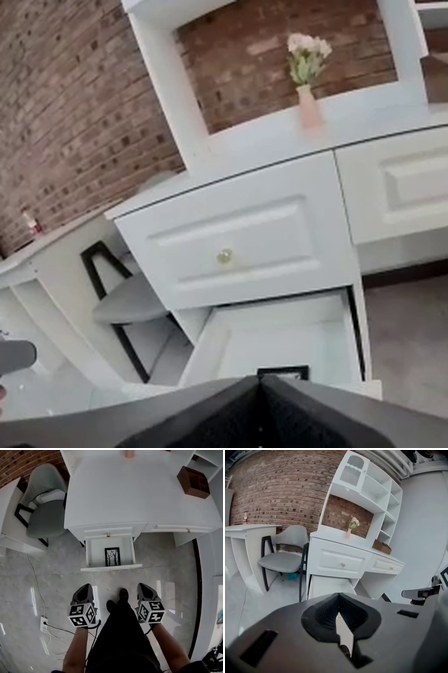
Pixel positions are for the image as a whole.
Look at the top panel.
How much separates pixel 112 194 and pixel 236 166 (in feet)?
3.643

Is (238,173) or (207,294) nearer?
(238,173)

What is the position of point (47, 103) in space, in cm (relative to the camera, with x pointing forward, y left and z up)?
(118.4, 95.2, 65.2)

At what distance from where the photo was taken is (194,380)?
18.10 inches

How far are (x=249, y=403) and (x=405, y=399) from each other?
79.3cm

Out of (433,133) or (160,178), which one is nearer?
(433,133)

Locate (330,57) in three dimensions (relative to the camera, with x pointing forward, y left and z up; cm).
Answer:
(77.1, -36.0, 60.9)

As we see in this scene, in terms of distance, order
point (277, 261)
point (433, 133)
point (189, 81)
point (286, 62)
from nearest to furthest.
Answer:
1. point (433, 133)
2. point (277, 261)
3. point (286, 62)
4. point (189, 81)

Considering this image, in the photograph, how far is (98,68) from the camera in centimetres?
103.6

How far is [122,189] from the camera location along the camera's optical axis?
1250 millimetres

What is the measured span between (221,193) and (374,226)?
0.748ft

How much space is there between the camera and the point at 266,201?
35.5 centimetres

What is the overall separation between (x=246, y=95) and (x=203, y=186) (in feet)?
2.298

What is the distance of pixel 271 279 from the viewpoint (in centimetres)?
40.5

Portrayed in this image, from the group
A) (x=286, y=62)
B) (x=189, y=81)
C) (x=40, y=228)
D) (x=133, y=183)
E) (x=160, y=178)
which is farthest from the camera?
(x=40, y=228)

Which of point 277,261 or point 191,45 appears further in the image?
point 191,45

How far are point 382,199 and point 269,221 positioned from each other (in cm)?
16.5

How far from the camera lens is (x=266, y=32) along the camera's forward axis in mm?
803

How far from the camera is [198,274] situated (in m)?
0.446

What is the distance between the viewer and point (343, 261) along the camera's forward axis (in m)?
0.353

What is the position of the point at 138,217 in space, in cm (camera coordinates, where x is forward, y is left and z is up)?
(43.4, 14.9, 1.1)

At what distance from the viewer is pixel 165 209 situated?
0.411m

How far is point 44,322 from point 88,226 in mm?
492
